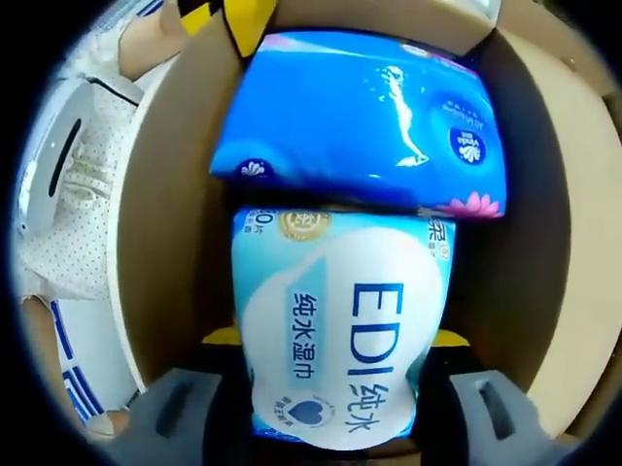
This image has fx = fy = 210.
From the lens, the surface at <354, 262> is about 2.6 inches away.
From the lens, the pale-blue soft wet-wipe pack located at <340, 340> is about 2.5 inches away.
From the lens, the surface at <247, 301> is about 2.6 inches away.
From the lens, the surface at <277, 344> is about 2.5 inches away.
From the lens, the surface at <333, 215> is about 2.8 inches away.
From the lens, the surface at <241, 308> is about 2.6 inches away.
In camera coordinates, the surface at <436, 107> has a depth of 2.5 inches.
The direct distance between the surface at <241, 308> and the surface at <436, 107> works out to 4.4 inches.
